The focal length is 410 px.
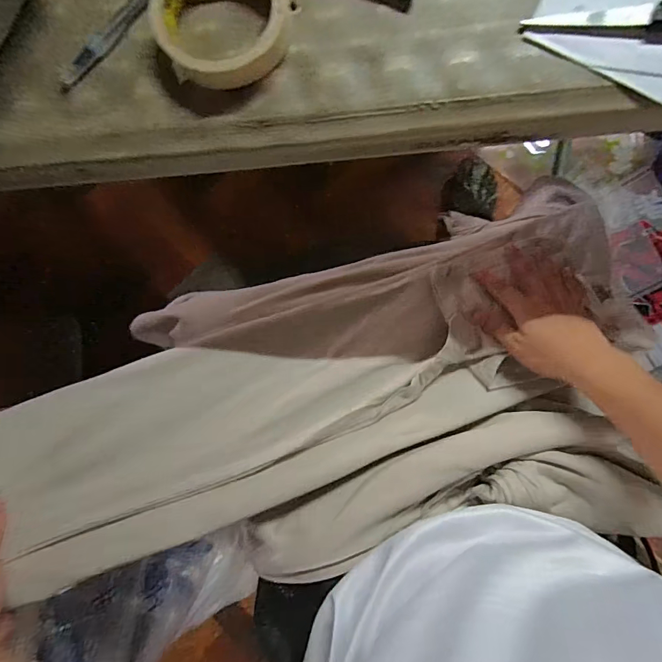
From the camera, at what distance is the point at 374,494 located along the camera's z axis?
407 millimetres

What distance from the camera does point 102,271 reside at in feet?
3.857

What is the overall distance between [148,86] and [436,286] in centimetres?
31.6

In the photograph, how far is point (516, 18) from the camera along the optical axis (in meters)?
0.280

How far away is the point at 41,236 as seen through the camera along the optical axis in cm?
103.1

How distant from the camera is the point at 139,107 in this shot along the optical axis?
304 millimetres

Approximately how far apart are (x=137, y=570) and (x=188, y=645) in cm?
74.4

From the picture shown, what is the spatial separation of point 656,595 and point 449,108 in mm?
339

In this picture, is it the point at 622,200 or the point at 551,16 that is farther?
the point at 622,200

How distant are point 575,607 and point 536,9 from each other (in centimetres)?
39.7

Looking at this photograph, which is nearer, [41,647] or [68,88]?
[68,88]

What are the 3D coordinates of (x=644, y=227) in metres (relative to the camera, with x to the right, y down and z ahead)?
(0.774, -0.257, 0.975)

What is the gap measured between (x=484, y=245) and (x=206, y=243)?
77.6 cm

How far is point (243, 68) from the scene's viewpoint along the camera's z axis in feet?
0.937

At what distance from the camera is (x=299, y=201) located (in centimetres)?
89.6

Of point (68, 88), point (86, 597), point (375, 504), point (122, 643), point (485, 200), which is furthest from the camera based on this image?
point (485, 200)

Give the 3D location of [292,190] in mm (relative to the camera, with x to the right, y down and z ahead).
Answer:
(-79, -303, 887)

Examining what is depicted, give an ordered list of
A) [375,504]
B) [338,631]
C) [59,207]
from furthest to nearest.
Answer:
[59,207] → [375,504] → [338,631]

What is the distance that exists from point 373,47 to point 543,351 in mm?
302

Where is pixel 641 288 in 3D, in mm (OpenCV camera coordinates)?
(773, -106, 985)

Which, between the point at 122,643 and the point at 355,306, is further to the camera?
the point at 122,643

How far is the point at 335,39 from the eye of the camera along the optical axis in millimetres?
290

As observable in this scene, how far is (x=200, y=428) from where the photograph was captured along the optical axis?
0.420 metres
